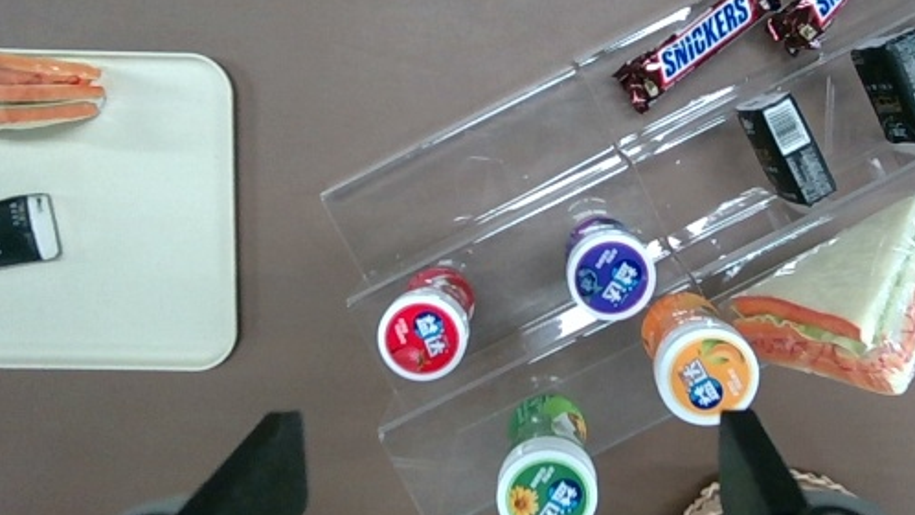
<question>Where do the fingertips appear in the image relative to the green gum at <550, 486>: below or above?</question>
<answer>Above.</answer>
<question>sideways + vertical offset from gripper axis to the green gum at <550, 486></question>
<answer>Right: 0.1 in, down: 5.6 in.</answer>
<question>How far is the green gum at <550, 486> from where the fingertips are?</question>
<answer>Approximately 10.0 in.</answer>
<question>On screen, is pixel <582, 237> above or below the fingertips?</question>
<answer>Above.</answer>
